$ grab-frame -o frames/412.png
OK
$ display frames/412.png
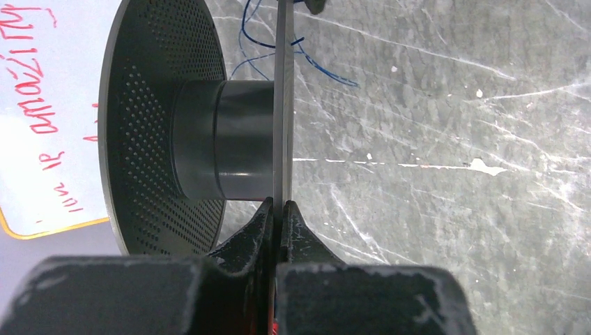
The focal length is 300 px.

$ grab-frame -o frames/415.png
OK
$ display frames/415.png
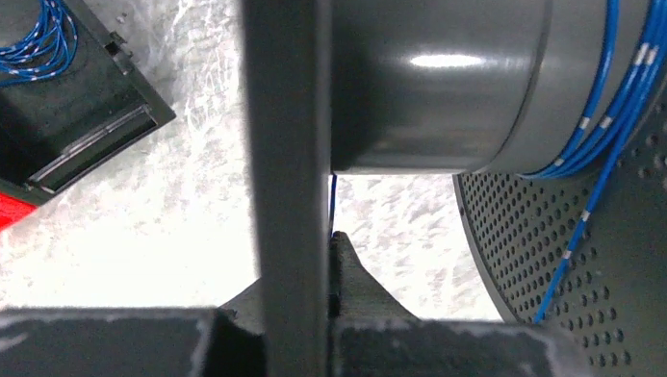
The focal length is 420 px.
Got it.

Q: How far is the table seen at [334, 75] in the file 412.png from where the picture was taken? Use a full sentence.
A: The z-distance from the camera to the table seen at [334, 75] in the file 412.png is 38.9 cm.
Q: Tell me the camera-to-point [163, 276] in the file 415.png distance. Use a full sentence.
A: The range from the camera to point [163, 276] in the file 415.png is 38.1 cm.
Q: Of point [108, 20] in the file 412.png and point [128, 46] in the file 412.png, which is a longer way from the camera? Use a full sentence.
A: Between point [128, 46] in the file 412.png and point [108, 20] in the file 412.png, the one that lies farther from the camera is point [108, 20] in the file 412.png.
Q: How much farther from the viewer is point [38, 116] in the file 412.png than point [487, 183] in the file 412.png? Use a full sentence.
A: The extra depth of point [38, 116] in the file 412.png over point [487, 183] in the file 412.png is 7.2 cm.
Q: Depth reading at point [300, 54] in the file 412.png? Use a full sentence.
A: Point [300, 54] in the file 412.png has a depth from the camera of 40.4 cm.
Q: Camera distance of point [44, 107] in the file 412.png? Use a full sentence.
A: The distance between the lens and point [44, 107] in the file 412.png is 41.6 cm.
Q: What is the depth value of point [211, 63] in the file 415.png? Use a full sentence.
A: Point [211, 63] in the file 415.png is at a depth of 35.5 cm.
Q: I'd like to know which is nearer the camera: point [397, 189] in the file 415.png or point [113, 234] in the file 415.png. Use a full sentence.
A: Of point [397, 189] in the file 415.png and point [113, 234] in the file 415.png, nearest the camera position is point [113, 234] in the file 415.png.
